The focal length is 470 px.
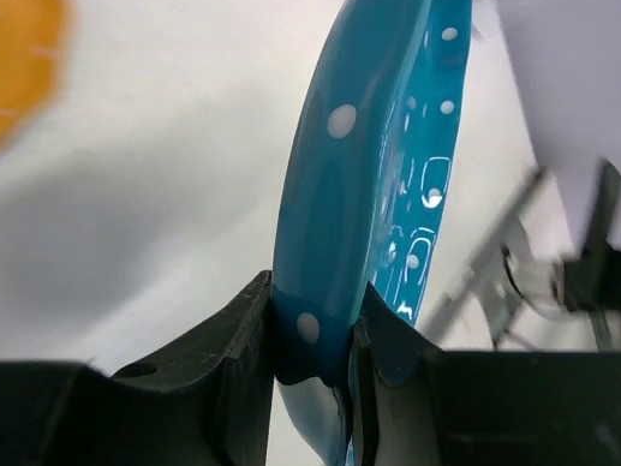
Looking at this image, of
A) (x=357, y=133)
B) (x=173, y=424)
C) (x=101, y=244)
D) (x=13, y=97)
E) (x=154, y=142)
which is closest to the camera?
(x=173, y=424)

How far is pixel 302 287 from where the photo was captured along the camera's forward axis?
0.111 meters

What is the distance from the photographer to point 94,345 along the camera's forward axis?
1.005 feet

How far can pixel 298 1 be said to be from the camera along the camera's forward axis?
441mm

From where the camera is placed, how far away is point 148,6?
33.8 cm

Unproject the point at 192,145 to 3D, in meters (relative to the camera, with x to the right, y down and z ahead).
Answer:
(-0.089, -0.066, 0.360)

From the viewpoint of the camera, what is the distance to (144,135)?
1.096 ft

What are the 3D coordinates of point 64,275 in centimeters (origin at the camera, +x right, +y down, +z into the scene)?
(-15.2, 2.6, 29.5)

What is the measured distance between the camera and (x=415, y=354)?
80 mm

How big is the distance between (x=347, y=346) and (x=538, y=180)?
2.820 ft

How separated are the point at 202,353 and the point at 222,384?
1.0cm

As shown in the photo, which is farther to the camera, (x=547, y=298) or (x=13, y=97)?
(x=547, y=298)

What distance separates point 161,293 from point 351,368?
0.262 m

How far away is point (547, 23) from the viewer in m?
0.767

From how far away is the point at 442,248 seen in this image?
1.995 feet

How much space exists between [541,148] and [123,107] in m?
0.805

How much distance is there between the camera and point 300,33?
1.452 ft

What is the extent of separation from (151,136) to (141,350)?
15.0 cm

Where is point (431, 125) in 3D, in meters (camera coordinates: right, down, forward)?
(0.064, -0.057, 0.246)

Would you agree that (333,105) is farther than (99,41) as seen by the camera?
No

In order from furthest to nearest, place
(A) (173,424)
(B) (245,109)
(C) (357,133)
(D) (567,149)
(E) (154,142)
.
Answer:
(D) (567,149) > (B) (245,109) > (E) (154,142) > (C) (357,133) > (A) (173,424)

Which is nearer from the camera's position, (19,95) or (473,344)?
(19,95)

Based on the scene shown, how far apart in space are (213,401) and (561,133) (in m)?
0.937
